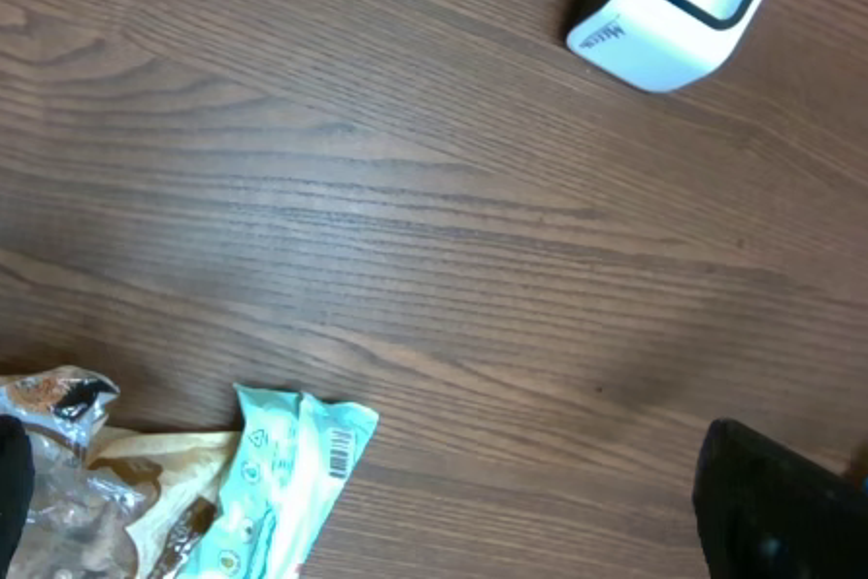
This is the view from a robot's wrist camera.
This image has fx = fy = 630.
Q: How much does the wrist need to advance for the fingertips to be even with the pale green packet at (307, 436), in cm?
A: Around 17.1 cm forward.
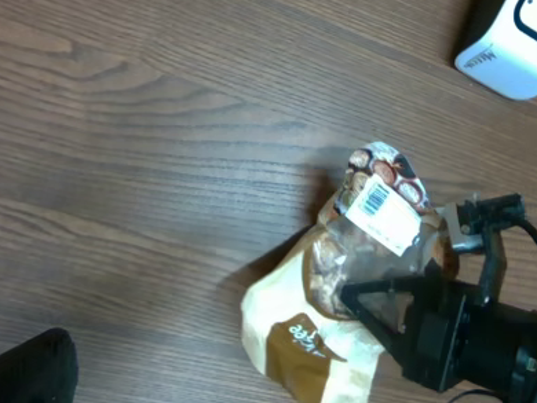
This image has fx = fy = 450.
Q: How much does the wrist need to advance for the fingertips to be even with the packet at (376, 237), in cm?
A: Around 19.4 cm forward.
